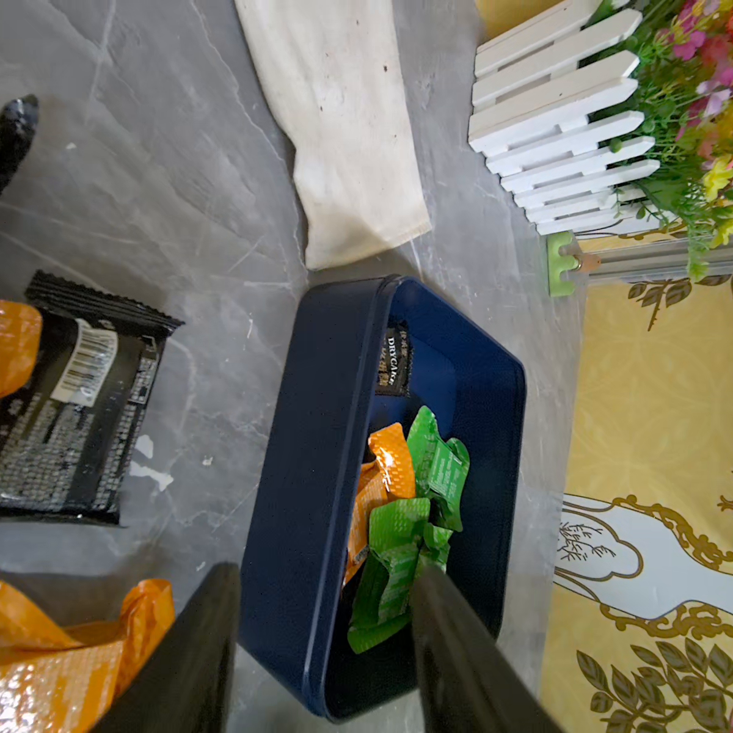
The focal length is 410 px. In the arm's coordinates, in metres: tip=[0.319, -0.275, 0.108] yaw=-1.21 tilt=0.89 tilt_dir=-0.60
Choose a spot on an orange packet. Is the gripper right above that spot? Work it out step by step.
Orange packet: pixel (17, 673)
Spot straight below the gripper: (141, 487)
Gap right in the picture ≈ -0.043 m
Gap up in the picture ≈ -0.041 m
Picture right, in the arm's axes = (cos(yaw), sin(yaw)) = (cos(-1.21), sin(-1.21)) = (0.353, -0.936)
Picture up, in the arm's axes = (-sin(yaw), cos(yaw)) = (0.936, 0.353)
Move = gap right * picture right + gap up * picture up = -0.043 * (0.353, -0.936) + (-0.041) * (0.936, 0.353) = (-0.054, 0.026) m
Target = tip + move = (0.319, -0.275) + (-0.054, 0.026) = (0.265, -0.249) m
Distance to move = sqrt((-0.054)^2 + 0.026^2) = 0.060 m
Lined up (within 0.02 m)? 0.060 >= 0.02, so no
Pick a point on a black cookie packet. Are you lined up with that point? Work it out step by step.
Black cookie packet: pixel (396, 360)
Spot straight below the gripper: (141, 487)
Gap right in the picture ≈ 0.146 m
Gap up in the picture ≈ 0.047 m
Picture right, in the arm's axes = (cos(yaw), sin(yaw)) = (cos(-1.21), sin(-1.21)) = (0.353, -0.936)
Picture up, in the arm's axes = (-sin(yaw), cos(yaw)) = (0.936, 0.353)
Move = gap right * picture right + gap up * picture up = 0.146 * (0.353, -0.936) + 0.047 * (0.936, 0.353) = (0.096, -0.120) m
Target = tip + move = (0.319, -0.275) + (0.096, -0.120) = (0.415, -0.395) m
Distance to move = sqrt(0.096^2 + (-0.120)^2) = 0.154 m
Lined up (within 0.02 m)? 0.154 >= 0.02, so no
